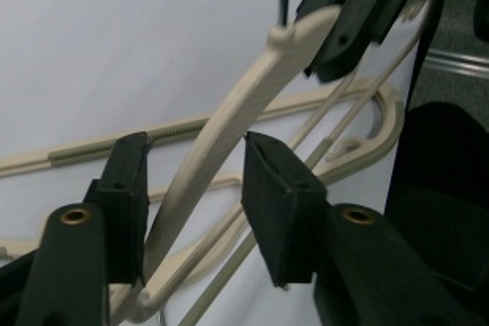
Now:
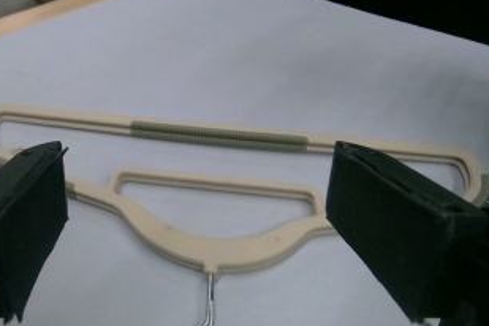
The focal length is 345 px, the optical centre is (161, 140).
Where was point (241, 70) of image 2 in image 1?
[150, 49]
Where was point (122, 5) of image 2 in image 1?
[11, 4]
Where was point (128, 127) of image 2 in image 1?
[47, 160]
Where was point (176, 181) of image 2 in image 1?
hidden
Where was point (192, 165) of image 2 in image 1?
hidden
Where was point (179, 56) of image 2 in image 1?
[84, 51]
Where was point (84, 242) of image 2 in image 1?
hidden
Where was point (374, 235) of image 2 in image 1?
on the gripper
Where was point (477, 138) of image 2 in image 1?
[389, 57]
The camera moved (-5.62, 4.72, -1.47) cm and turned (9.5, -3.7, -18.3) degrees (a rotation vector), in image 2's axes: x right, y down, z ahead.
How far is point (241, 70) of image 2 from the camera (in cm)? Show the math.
In image 1: (150, 49)
Lens distortion: small
Without the rotation = (150, 49) rotated by (-9.5, 3.7, 18.3) degrees = (191, 112)
Parallax in x = 191 - 241 = -50 px
Pixels from centre = 191 - 161 = 30 px
Depth = (focal length * move right - pixels from centre * move ahead) / parallax = (345 * (-5.62) - 30 * (-1.47)) / (-50) = (-1938.9 - (-44.1)) / (-50) = -1894.8 / (-50) = 37.9 cm
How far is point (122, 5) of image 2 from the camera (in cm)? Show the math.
In image 1: (11, 4)
Lens distortion: small
Without the rotation = (11, 4) rotated by (-9.5, 3.7, 18.3) degrees = (81, 35)
Parallax in x = 81 - 122 = -41 px
Pixels from centre = 81 - 161 = -80 px
Depth = (focal length * move right - pixels from centre * move ahead) / parallax = (345 * (-5.62) - (-80) * (-1.47)) / (-41) = (-1938.9 - 117.6) / (-41) = -2056.5 / (-41) = 50.2 cm
